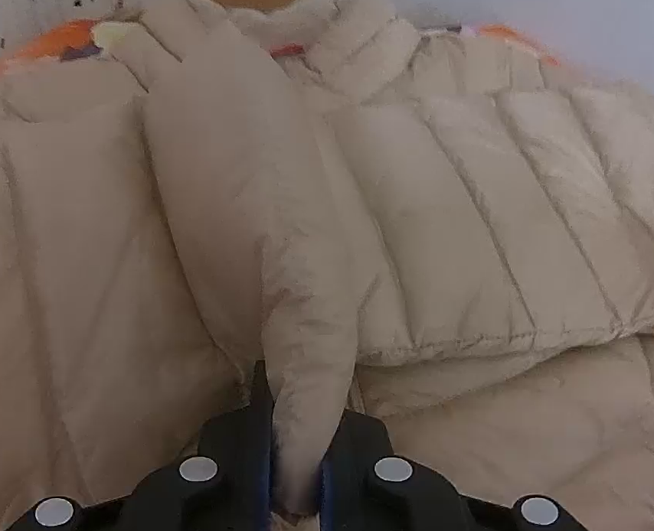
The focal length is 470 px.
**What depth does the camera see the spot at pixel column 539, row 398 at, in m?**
0.161 m

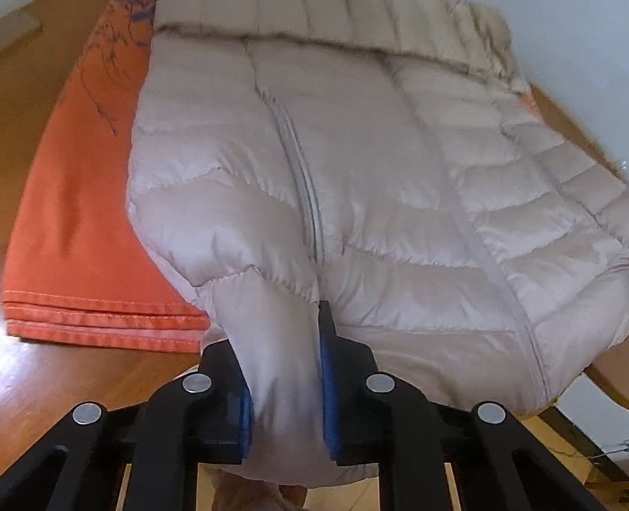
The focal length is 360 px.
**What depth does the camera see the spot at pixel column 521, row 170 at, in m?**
0.278 m

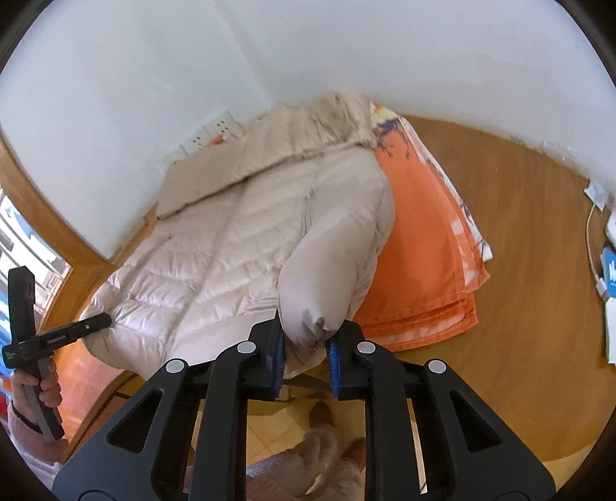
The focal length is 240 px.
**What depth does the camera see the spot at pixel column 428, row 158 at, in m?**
0.296 m

